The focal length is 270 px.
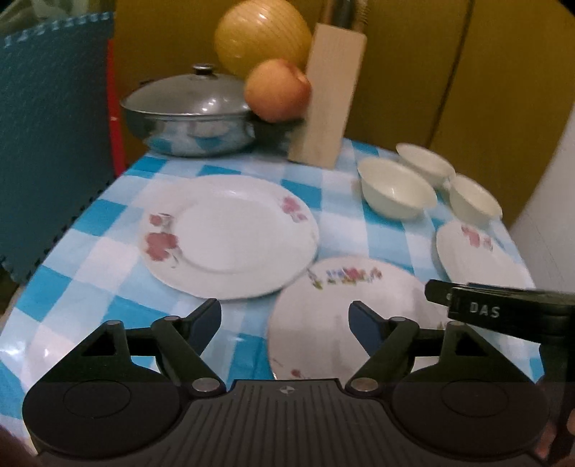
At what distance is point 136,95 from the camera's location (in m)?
0.327

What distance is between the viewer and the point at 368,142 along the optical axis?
507 millimetres

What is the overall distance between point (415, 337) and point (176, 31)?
2.064 feet

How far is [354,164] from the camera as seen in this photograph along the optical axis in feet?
1.381

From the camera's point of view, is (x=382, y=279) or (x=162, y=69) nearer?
(x=382, y=279)

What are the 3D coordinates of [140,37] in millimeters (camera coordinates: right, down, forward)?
(-327, -461, 397)

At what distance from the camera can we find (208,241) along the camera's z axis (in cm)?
24.1

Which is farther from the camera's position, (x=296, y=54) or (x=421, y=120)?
(x=421, y=120)

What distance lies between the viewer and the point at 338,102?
33.2cm

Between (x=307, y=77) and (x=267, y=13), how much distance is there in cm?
11.4

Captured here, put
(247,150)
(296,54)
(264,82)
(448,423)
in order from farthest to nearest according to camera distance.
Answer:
1. (247,150)
2. (296,54)
3. (264,82)
4. (448,423)

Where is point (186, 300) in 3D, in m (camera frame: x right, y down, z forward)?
(-0.080, 0.045, 0.199)

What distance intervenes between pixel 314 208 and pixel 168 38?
1.614 feet

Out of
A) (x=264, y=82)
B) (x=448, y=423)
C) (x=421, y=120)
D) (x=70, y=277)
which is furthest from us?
(x=421, y=120)

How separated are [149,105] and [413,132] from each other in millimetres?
488

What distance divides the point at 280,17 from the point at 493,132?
18.93 inches

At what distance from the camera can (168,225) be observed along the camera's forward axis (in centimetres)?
24.0

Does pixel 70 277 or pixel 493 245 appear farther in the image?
pixel 493 245

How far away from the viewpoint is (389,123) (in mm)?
471

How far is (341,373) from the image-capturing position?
171mm

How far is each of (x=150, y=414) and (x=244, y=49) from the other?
1.293ft

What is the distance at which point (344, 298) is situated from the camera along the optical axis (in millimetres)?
214

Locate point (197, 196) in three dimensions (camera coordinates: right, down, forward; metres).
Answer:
(-0.098, -0.051, 0.278)
